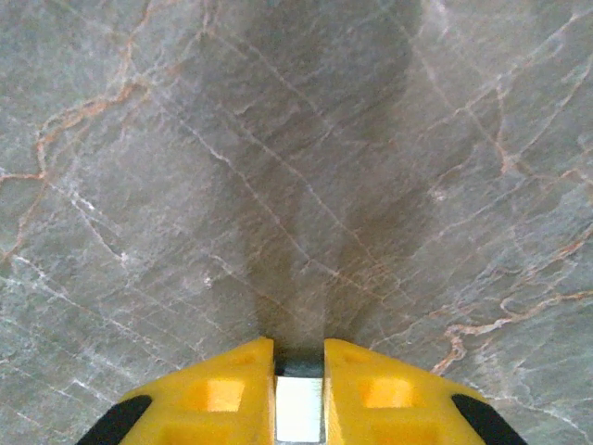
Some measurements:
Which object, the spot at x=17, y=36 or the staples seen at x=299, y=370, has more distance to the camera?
staples seen at x=299, y=370
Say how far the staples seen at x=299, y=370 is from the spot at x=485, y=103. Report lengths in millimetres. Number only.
75
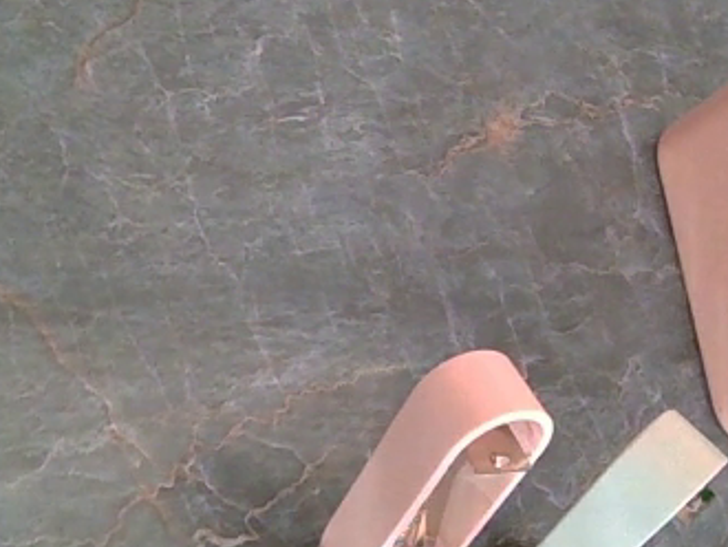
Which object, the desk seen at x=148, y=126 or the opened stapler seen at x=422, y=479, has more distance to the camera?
desk
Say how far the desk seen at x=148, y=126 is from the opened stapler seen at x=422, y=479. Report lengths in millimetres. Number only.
104
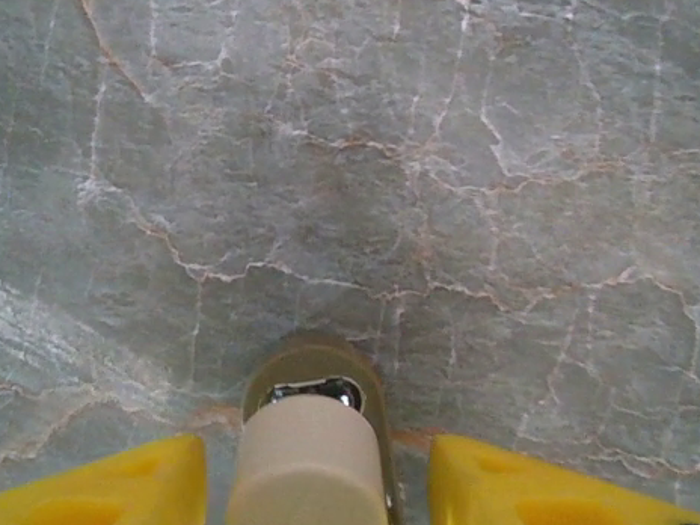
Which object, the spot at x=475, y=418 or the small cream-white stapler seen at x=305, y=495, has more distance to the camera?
spot at x=475, y=418
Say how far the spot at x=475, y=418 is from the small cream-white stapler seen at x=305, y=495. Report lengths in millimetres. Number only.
52
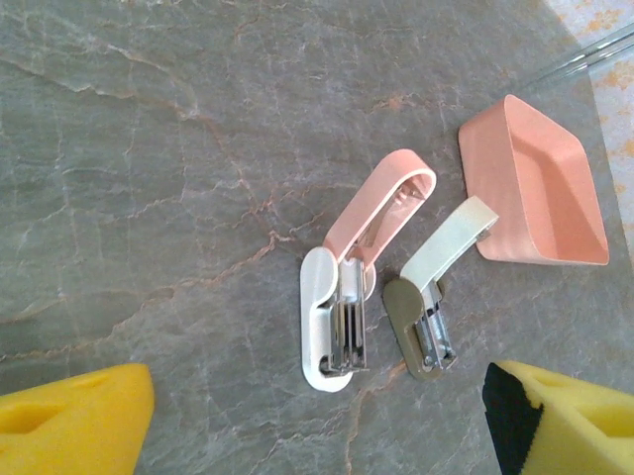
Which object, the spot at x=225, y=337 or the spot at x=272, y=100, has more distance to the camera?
spot at x=272, y=100
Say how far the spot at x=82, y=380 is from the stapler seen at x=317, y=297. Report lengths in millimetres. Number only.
108
